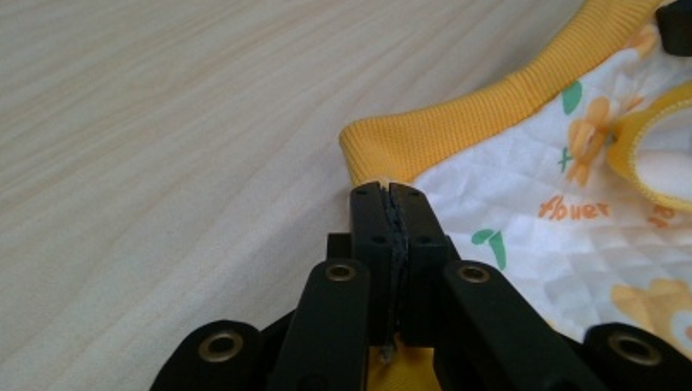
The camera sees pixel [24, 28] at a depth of 16.9 centimetres.
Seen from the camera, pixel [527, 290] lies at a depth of 9.9 centimetres.
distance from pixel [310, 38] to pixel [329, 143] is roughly 5.8 centimetres
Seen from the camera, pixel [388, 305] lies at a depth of 7.8 centimetres.
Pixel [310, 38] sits 17.6 centimetres from the camera.
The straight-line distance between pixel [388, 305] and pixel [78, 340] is 10.3 centimetres.
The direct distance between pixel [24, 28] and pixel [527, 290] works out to 22.7 centimetres.
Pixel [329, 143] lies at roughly 15.3 centimetres from the camera.
